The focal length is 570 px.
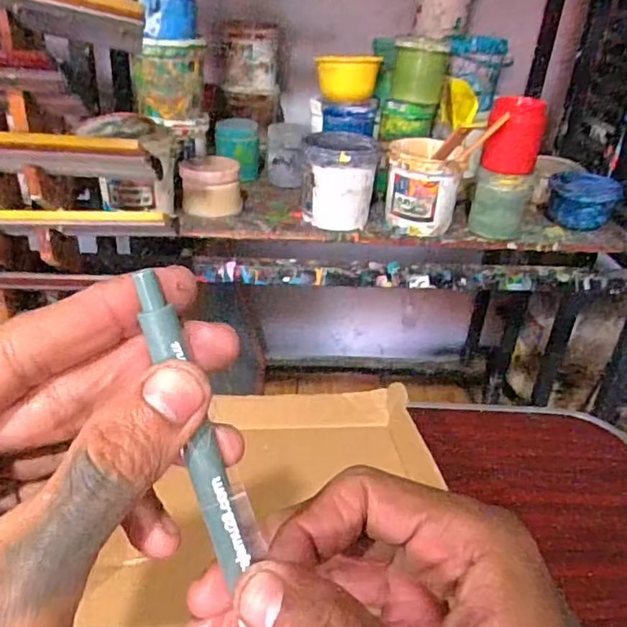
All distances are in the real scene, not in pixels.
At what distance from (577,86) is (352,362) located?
90.0 cm

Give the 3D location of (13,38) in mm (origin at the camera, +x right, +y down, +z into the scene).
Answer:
(-292, -267, 557)

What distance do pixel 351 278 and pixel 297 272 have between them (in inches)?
3.02

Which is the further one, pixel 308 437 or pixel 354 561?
pixel 308 437

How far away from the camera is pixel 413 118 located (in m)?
0.94

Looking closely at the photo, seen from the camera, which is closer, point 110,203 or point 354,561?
point 354,561

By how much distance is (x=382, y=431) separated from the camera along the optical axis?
615 millimetres

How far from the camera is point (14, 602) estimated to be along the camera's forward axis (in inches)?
4.60

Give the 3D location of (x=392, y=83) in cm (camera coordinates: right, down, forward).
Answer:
(13.5, -39.1, 97.6)

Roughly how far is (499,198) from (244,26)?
0.61 meters

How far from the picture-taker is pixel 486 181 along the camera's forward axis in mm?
861

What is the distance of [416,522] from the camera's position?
0.568 ft

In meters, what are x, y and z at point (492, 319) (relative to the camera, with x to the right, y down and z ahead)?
(0.501, 0.017, 1.609)

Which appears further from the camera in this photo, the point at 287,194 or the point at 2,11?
the point at 287,194

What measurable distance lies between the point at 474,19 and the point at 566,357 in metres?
0.73

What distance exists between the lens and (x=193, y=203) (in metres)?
0.90

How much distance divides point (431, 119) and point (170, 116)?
45.0 cm

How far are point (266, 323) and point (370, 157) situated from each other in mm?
813

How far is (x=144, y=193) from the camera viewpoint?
0.84m

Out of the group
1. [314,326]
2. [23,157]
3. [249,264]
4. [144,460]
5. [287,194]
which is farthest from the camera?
[314,326]

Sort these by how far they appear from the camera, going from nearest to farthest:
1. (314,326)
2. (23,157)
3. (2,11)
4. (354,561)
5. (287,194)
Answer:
(354,561) → (2,11) → (23,157) → (287,194) → (314,326)

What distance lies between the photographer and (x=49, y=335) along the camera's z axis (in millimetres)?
143

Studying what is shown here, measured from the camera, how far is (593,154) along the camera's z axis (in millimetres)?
1022
